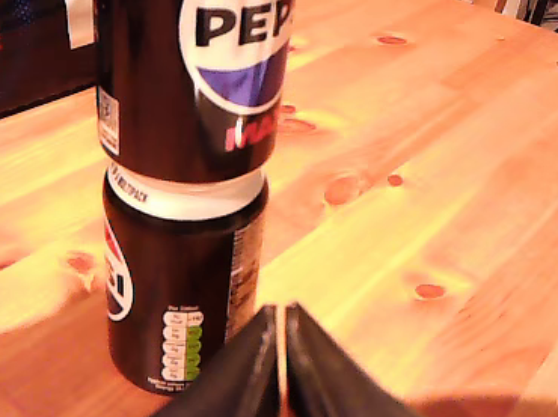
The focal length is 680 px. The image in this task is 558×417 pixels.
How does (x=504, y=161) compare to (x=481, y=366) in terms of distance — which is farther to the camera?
(x=504, y=161)

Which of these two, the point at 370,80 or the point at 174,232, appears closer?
the point at 174,232

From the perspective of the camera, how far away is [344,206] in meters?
0.427

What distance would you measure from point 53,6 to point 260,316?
391mm

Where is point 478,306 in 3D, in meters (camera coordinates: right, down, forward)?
(0.107, 0.052, 0.372)

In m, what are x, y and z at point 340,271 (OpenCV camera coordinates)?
(0.034, 0.035, 0.380)

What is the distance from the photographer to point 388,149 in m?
0.486

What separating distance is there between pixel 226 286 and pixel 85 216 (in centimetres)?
15.9

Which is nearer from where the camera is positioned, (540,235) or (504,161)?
(540,235)

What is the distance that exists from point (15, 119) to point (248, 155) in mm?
294

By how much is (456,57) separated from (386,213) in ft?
0.844

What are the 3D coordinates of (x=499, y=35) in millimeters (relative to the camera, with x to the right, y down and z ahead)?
(218, -171, 675)

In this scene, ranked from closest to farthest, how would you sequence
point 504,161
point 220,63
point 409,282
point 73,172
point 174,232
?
point 220,63, point 174,232, point 409,282, point 73,172, point 504,161

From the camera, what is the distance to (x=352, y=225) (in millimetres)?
414

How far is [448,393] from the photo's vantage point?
324 millimetres

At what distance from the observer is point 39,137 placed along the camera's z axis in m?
0.451

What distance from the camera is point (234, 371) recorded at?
104mm

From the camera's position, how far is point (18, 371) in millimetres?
305

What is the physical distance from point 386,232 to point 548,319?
99mm

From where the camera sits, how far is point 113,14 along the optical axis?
0.200m

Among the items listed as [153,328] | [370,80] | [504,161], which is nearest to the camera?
[153,328]

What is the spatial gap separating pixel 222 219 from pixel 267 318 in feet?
0.393

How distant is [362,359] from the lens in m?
0.334
